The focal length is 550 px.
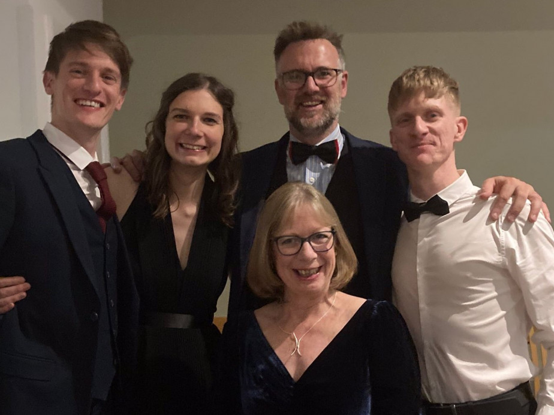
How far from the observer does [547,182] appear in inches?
151

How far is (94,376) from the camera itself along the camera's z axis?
1.55 meters

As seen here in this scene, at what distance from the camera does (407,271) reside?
1.79 metres

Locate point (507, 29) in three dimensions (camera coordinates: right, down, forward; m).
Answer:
(1.57, -1.21, 3.80)

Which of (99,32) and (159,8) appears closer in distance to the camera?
(99,32)

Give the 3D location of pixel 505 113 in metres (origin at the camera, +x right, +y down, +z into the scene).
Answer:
(1.56, -0.64, 3.81)

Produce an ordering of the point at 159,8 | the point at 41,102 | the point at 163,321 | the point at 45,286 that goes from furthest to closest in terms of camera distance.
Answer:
the point at 159,8 > the point at 41,102 > the point at 163,321 > the point at 45,286

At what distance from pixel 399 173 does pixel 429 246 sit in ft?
1.15

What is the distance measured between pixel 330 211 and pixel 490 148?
2550 millimetres

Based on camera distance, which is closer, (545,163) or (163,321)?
(163,321)

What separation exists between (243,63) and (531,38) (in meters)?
1.98

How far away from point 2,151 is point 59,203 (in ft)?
0.67

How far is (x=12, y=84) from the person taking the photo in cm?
247

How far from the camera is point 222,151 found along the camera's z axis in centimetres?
204

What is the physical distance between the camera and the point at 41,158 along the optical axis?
1539 mm

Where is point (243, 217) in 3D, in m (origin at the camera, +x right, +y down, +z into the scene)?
(-0.12, 0.04, 1.97)

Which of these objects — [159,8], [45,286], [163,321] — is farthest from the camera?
[159,8]

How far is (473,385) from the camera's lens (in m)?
1.65

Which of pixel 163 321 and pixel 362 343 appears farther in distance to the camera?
pixel 163 321

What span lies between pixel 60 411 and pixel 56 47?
108cm

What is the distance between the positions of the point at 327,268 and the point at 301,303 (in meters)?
0.14

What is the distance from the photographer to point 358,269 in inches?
75.7

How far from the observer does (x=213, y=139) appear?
1911mm
